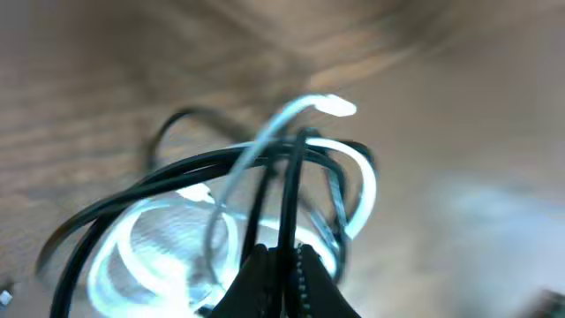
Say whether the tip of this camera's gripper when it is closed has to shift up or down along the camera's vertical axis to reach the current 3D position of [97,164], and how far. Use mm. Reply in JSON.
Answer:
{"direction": "up", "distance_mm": 30}

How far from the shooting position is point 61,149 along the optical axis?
0.198 metres

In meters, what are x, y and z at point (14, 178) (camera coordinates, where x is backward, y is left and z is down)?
(-0.188, 0.179, 0.013)

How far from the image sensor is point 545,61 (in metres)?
0.423

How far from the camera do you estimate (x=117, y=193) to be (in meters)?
0.212

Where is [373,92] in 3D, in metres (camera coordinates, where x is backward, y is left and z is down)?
(-0.301, -0.094, -0.070)

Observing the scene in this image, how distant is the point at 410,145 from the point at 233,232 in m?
0.216

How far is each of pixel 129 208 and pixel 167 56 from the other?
0.118 meters

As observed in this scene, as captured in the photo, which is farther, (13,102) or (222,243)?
(222,243)

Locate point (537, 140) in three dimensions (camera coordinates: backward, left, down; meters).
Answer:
(-0.424, -0.377, -0.029)

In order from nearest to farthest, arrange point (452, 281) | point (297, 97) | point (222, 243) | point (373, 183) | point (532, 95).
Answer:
point (222, 243)
point (297, 97)
point (373, 183)
point (452, 281)
point (532, 95)

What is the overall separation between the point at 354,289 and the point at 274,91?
0.719 ft

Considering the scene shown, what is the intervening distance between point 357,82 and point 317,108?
0.178ft

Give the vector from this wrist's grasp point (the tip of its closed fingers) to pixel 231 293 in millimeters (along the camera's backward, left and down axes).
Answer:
(33, 11, -4)

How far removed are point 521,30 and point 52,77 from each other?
546 mm

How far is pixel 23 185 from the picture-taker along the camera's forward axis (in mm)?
190

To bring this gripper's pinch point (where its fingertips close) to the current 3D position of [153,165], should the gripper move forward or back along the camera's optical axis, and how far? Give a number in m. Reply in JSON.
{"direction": "forward", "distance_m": 0.126}

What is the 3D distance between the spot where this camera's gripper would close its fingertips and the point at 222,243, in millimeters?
164

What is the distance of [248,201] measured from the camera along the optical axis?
252 millimetres

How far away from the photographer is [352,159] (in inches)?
11.50

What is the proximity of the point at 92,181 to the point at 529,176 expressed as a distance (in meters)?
0.544

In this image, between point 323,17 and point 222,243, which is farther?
point 323,17

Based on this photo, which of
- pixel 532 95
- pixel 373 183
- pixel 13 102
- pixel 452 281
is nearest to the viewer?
pixel 13 102

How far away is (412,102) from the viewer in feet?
1.061

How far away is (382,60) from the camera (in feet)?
0.999

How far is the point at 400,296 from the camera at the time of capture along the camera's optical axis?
0.328 meters

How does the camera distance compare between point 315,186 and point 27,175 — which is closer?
point 27,175
